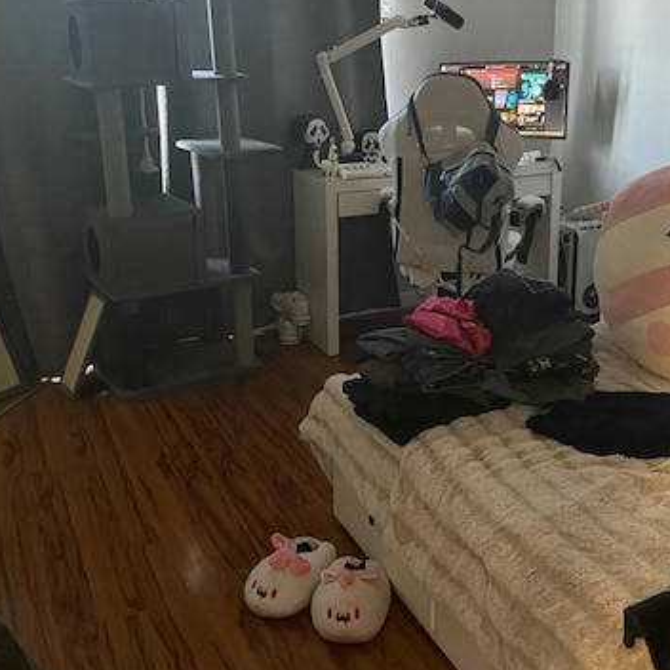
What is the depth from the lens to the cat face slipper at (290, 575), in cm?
202.3
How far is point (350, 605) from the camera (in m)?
1.936
